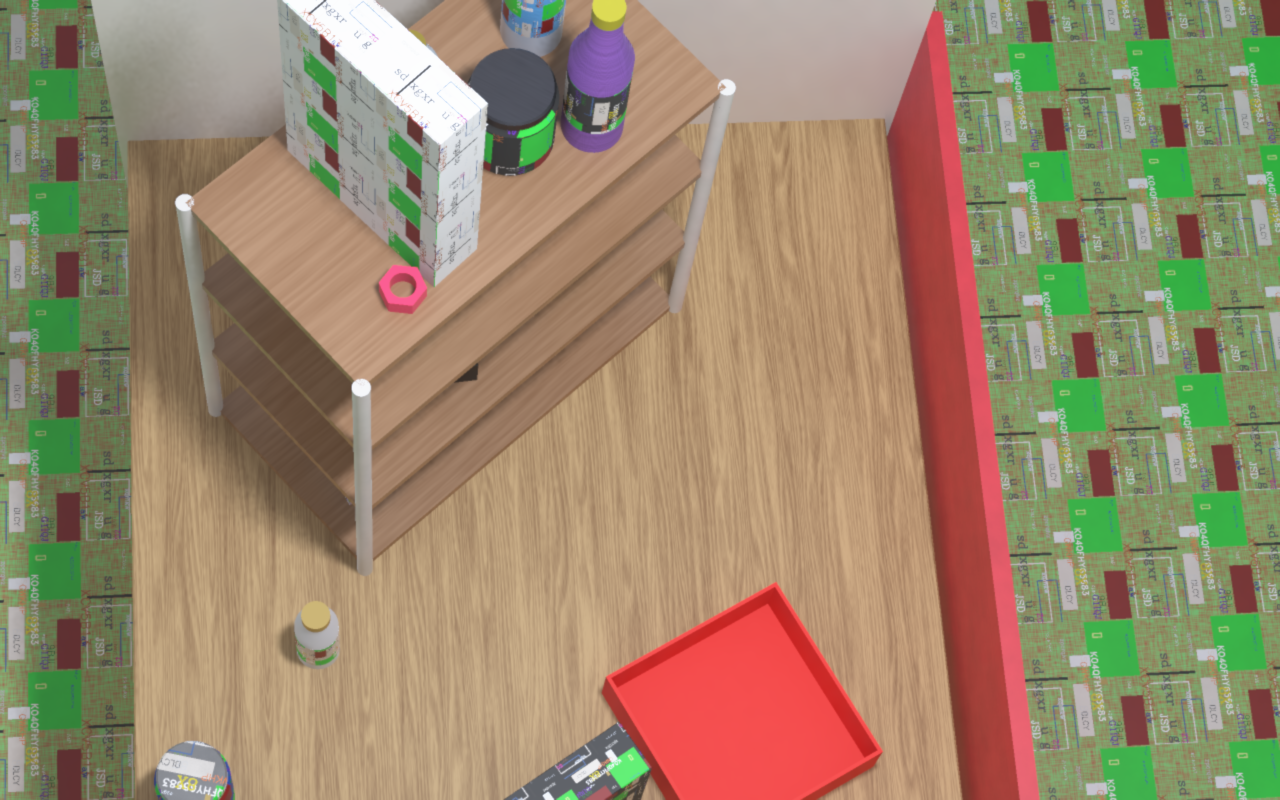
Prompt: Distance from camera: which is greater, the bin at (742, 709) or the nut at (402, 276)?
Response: the bin

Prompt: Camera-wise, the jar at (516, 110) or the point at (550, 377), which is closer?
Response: the jar at (516, 110)

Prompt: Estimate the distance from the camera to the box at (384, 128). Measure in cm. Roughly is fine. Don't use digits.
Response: two hundred forty-nine centimetres

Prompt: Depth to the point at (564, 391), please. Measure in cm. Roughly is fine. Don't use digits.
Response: three hundred twenty-three centimetres

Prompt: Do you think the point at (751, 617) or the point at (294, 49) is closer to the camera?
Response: the point at (294, 49)

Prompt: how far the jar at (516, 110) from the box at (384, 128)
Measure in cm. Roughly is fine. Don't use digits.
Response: twenty centimetres

